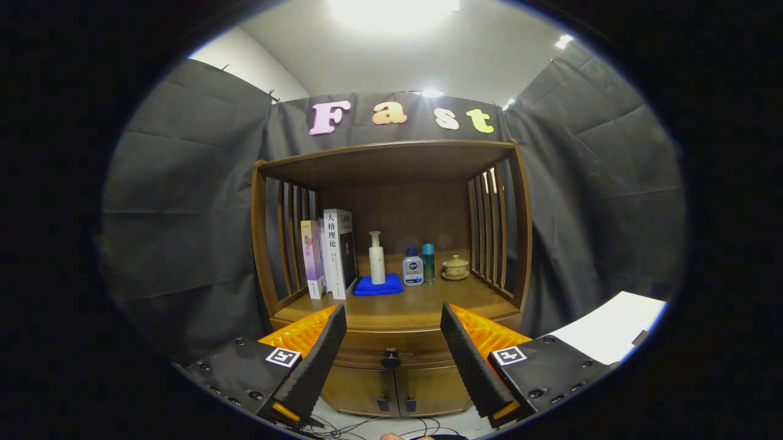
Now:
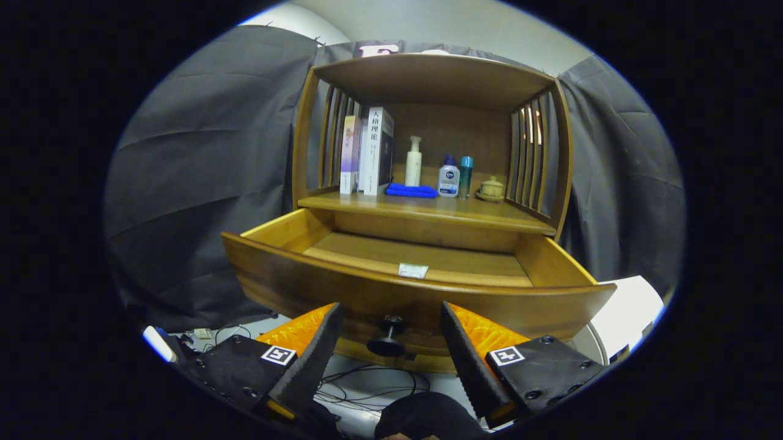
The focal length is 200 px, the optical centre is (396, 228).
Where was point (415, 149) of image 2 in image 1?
[375, 244]
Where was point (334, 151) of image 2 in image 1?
[296, 253]
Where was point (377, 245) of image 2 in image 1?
hidden
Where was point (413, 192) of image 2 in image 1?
[381, 290]
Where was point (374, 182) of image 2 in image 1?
[341, 287]
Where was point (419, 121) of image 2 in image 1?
[377, 206]
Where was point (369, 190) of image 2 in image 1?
[338, 295]
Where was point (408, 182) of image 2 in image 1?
[374, 279]
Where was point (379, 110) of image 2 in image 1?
[333, 212]
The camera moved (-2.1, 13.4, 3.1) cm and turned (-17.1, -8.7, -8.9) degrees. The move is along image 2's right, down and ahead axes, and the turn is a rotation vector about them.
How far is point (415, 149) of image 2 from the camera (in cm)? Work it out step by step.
Same point in image 1: (375, 244)
Lens distortion: too large to triangulate
Estimated depth ~ 53.8 cm
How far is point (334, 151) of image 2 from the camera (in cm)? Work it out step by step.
Same point in image 1: (296, 253)
Lens distortion: too large to triangulate
Estimated depth ~ 48.2 cm
